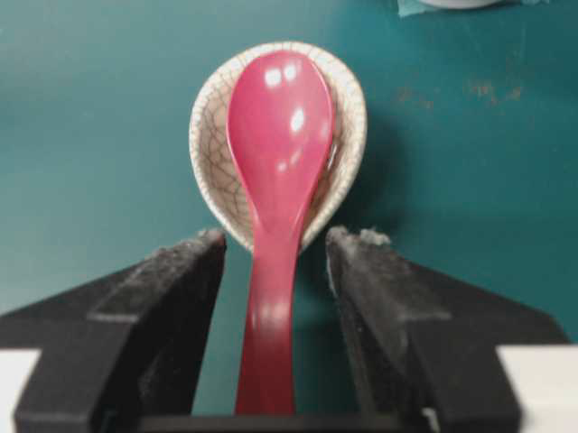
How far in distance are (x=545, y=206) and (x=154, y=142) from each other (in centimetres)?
15.3

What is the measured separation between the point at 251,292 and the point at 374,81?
12.0 centimetres

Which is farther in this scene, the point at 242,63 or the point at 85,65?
the point at 85,65

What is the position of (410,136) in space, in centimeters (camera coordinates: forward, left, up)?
(22.8, -4.9, 3.4)

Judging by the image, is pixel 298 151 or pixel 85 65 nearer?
pixel 298 151

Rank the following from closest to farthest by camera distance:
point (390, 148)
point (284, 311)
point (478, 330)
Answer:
point (478, 330)
point (284, 311)
point (390, 148)

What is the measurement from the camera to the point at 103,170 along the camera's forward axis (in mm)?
240

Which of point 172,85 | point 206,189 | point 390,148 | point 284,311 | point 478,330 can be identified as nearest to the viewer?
point 478,330

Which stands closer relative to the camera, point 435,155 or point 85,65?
point 435,155

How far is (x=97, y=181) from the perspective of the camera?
23.8 cm

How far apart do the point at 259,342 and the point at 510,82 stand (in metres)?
0.152

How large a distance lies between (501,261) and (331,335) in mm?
63

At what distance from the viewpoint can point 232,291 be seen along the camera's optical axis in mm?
206

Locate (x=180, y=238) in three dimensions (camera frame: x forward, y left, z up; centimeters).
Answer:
(22.0, 3.9, -0.5)

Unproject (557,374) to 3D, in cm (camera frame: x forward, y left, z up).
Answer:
(7.3, -3.4, -1.9)

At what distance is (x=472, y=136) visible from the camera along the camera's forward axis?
0.224 m

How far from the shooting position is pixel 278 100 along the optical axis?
0.214m

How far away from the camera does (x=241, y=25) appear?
0.270 meters

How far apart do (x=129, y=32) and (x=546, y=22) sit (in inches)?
7.36

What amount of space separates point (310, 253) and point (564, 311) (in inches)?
3.35

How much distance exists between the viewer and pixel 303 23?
26.5 centimetres

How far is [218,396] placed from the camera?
188 mm

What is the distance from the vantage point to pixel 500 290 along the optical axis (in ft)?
0.634
